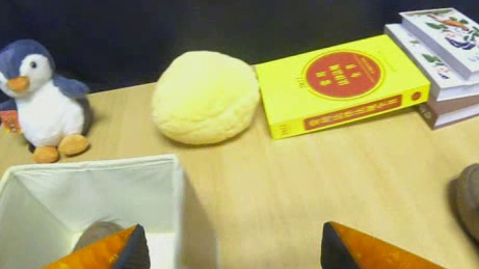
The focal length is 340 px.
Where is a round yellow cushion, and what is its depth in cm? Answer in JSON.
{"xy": [205, 98], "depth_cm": 46.1}
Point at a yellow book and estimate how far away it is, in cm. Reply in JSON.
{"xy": [340, 87], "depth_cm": 52.2}
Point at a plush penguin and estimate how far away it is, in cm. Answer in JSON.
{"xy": [41, 100], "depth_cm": 47.9}
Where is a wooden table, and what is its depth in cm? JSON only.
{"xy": [327, 175], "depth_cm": 44.5}
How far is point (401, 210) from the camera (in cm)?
37.4
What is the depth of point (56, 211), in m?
0.331
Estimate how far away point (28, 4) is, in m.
0.643
